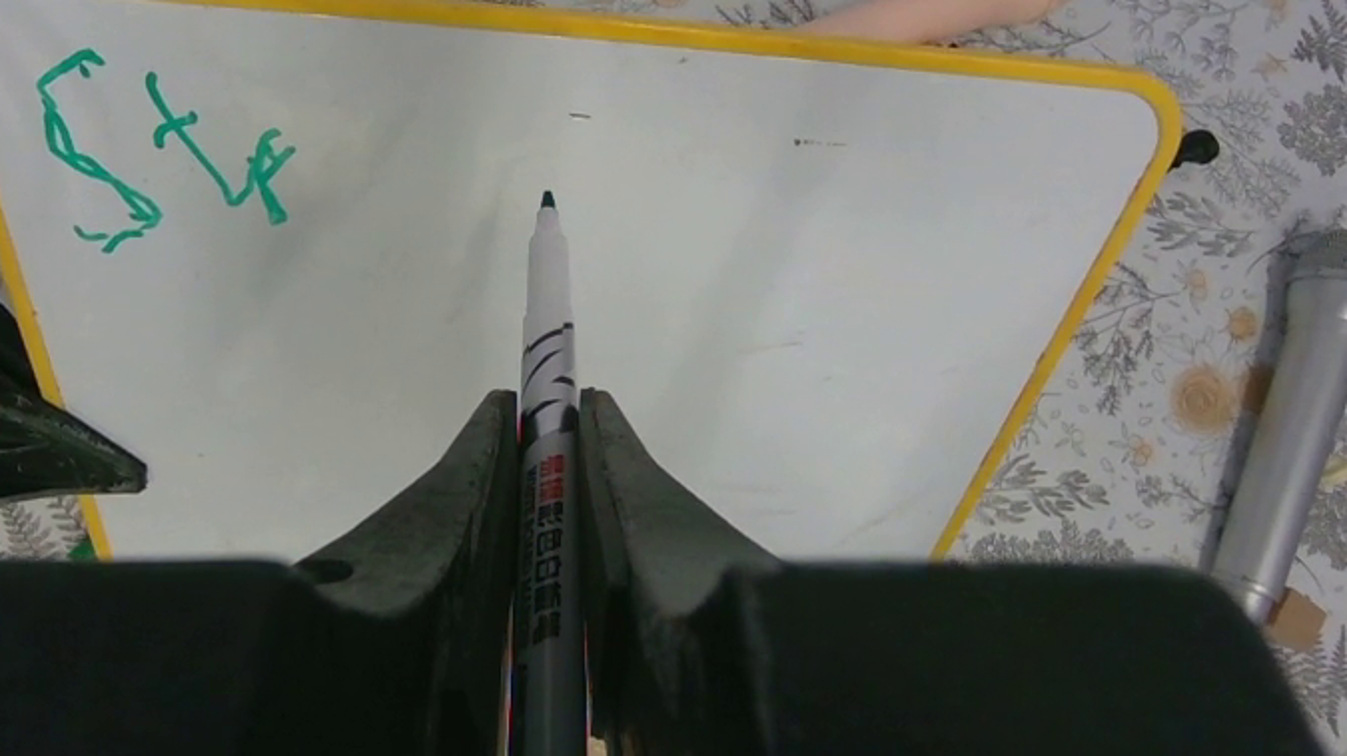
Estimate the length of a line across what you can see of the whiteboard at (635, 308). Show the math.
Actual size: about 34.9 cm
Opposite edges: (0, 255), (1064, 345)
Size in the image = sqrt((1064 - 0)^2 + (345 - 255)^2) = 1068 px
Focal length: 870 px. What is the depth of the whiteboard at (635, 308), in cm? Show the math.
Distance from the camera = focal length * actual size / size in the image = 870 * 34.9 / 1068 = 28.4 cm
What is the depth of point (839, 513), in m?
0.354
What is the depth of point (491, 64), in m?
0.237
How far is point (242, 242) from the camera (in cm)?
26.6
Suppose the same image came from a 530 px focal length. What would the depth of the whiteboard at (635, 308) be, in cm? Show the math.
Distance from the camera = focal length * actual size / size in the image = 530 * 34.9 / 1068 = 17.3 cm
